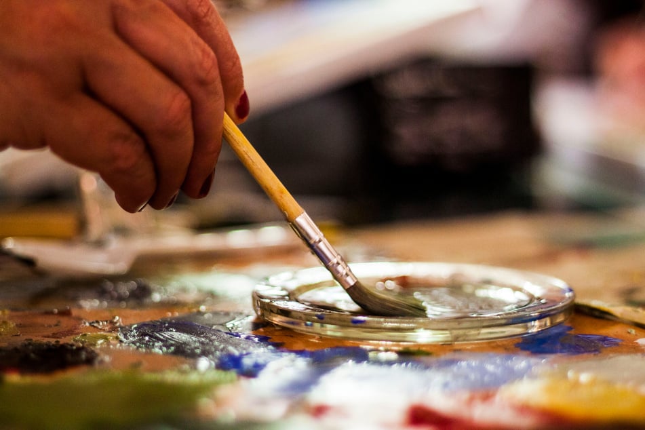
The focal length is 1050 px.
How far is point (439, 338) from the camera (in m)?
0.32
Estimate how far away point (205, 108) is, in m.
0.33
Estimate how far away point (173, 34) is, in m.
0.32
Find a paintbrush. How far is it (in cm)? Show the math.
Pixel: (316, 235)
Edge pixels: (224, 115), (404, 316)
Span in pixels = √((404 - 224)² + (316 - 115)²) = 270 px
Actual span ≈ 8.8 cm
Depth = focal length × actual span / span in pixels = 1050 × 8.8 / 270 = 34.2 cm
